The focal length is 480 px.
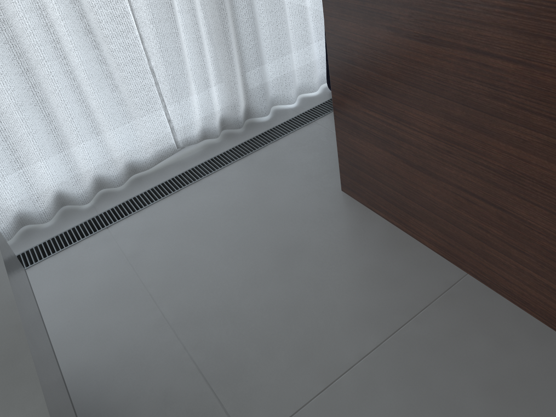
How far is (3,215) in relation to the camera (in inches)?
74.6

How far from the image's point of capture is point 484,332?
1334 mm

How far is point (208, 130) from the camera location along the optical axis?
227 cm

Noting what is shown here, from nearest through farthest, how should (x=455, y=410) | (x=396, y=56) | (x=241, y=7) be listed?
(x=455, y=410)
(x=396, y=56)
(x=241, y=7)

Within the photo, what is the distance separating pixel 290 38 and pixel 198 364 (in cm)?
158

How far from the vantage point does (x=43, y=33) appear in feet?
5.50

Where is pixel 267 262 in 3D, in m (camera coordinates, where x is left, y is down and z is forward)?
(0.04, 0.18, 1.66)

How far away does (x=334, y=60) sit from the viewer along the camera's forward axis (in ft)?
4.94

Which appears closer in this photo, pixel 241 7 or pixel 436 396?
pixel 436 396

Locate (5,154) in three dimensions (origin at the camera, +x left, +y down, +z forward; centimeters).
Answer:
(102, -20, 180)

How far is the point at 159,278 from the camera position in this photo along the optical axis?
1680 millimetres

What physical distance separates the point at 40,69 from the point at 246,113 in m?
0.96

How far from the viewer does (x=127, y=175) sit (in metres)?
2.14

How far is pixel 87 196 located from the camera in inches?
80.7

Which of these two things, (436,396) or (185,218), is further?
(185,218)

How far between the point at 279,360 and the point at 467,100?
845 millimetres

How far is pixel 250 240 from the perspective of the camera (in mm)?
1749

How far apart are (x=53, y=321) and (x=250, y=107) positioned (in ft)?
4.23

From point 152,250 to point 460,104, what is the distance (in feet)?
3.84

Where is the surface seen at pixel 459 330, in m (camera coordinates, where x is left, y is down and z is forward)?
(-0.49, 0.33, 1.35)

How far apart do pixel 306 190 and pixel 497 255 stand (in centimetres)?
78

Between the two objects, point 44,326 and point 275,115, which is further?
point 275,115

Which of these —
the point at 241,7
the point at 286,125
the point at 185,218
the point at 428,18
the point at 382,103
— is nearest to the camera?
the point at 428,18
